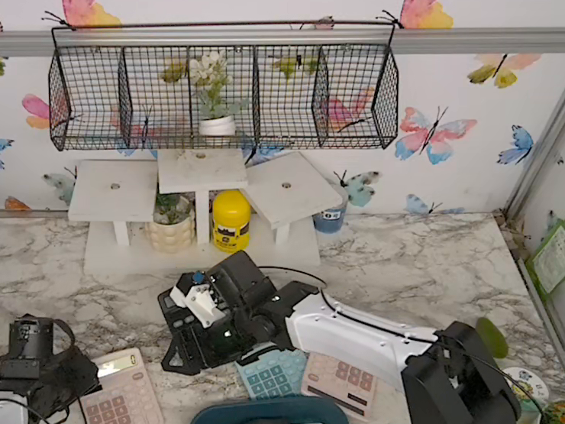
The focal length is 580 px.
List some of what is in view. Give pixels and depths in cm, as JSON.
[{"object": "blue can", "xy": [330, 221], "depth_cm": 116.9}, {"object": "cream bubble plant pot", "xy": [172, 228], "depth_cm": 109.8}]
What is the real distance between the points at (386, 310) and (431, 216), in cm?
29.3
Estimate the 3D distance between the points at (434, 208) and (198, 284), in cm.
64.0
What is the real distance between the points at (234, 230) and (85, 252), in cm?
30.4
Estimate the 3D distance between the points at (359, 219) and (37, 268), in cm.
67.5
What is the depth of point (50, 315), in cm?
107.1
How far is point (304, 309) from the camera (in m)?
0.698
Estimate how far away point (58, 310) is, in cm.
108.2
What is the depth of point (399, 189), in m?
1.197
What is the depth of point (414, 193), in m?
1.212
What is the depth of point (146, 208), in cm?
102.5
